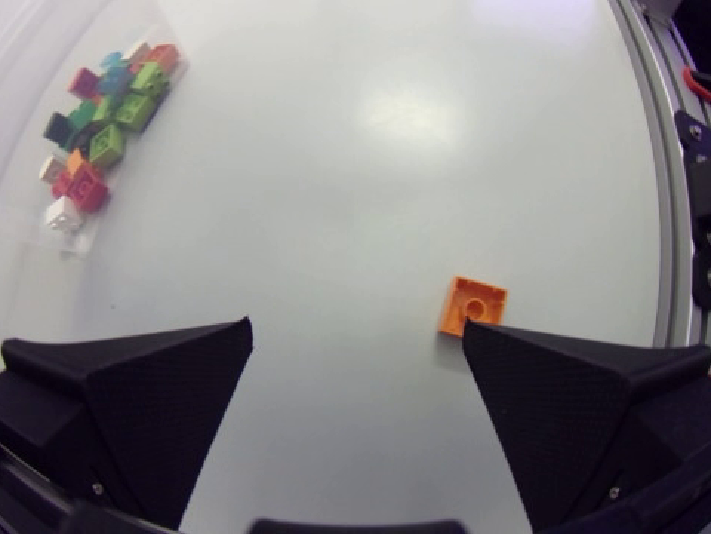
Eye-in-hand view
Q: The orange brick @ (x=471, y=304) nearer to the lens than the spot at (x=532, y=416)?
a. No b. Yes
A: a. No
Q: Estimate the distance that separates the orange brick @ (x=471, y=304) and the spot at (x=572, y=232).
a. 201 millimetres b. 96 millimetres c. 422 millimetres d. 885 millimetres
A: b. 96 millimetres
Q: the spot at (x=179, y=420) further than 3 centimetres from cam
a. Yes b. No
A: a. Yes
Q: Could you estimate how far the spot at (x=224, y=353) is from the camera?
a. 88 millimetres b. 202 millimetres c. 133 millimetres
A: a. 88 millimetres
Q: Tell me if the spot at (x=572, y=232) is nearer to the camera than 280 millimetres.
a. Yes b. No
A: a. Yes
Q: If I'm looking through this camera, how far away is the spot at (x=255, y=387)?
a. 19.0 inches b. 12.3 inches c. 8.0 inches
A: c. 8.0 inches
